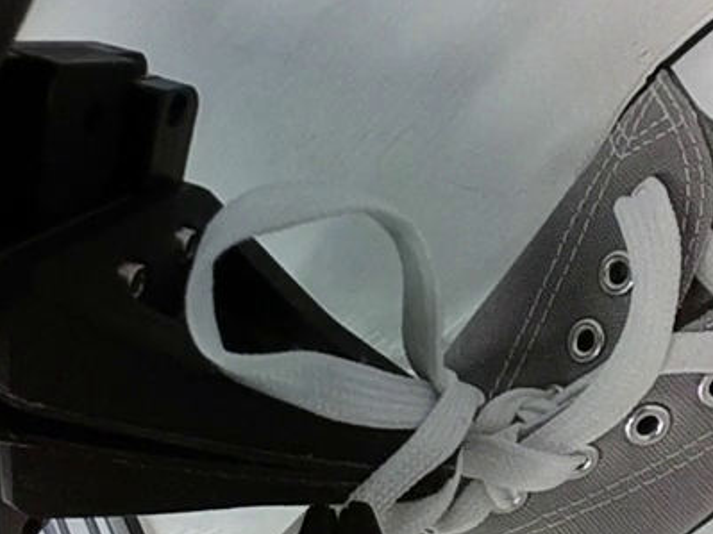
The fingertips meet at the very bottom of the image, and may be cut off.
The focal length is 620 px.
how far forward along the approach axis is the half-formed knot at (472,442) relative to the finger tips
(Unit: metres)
about 0.022 metres

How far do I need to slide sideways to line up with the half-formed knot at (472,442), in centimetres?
2.4 centimetres to the right

